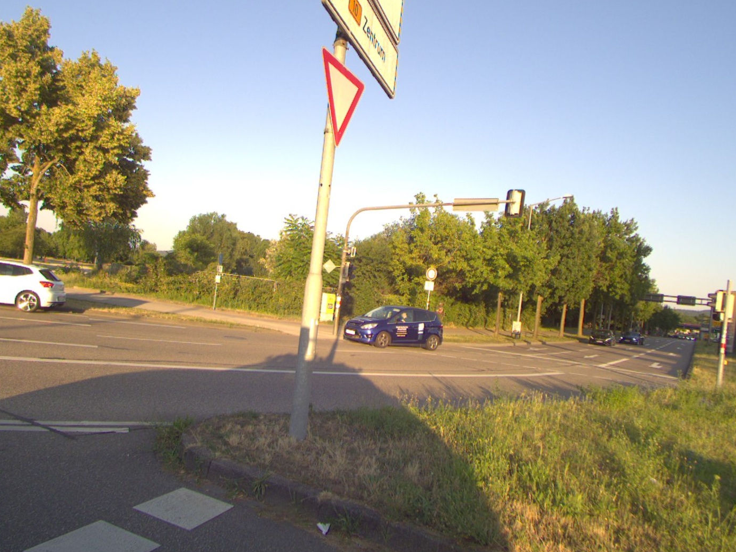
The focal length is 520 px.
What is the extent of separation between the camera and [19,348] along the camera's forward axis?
869 centimetres

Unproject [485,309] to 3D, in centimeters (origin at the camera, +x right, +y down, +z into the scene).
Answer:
(1050, 298, 4780)

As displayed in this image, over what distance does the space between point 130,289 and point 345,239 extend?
44.7 ft

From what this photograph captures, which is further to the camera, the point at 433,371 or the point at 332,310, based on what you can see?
the point at 332,310

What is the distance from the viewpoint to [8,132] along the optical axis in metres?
19.0

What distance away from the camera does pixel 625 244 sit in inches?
2249

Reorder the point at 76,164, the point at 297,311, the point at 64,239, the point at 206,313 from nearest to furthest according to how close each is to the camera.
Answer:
the point at 76,164 < the point at 206,313 < the point at 297,311 < the point at 64,239

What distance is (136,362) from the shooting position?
8.94 metres

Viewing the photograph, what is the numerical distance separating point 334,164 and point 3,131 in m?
19.7

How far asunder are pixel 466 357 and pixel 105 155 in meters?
15.2

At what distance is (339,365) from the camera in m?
12.3

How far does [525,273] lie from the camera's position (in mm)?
35204

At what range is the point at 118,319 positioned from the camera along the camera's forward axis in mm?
17315

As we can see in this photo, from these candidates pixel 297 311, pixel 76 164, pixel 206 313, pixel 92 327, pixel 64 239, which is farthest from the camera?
pixel 64 239

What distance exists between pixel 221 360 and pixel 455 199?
487 inches

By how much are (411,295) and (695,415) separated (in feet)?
86.0

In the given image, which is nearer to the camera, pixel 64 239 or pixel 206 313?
pixel 206 313

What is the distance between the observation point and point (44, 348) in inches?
358

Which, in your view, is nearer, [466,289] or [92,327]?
[92,327]

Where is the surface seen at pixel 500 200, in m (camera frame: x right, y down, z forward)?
(4.77, -2.61, 19.51)

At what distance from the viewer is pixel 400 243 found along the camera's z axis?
33.7 meters

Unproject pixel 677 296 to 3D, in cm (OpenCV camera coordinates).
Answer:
(4403, 293, 7823)

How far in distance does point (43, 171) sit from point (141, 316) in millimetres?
6844
